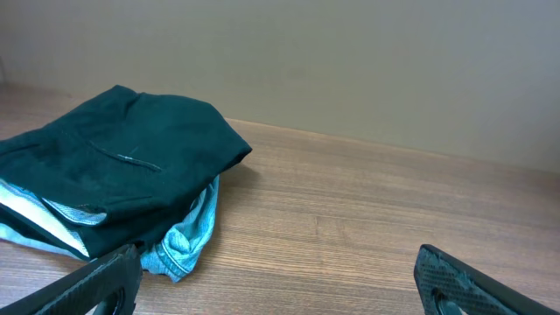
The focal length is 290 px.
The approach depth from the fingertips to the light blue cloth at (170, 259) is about 117 mm.
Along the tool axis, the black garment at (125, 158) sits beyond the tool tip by 221 mm.
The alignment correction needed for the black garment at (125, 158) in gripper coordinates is 178 mm to the left and 72 mm down.
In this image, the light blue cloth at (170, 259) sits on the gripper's left.
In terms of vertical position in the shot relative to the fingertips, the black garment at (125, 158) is further up.
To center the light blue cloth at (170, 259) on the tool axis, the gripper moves 98 mm to the left and 121 mm down.
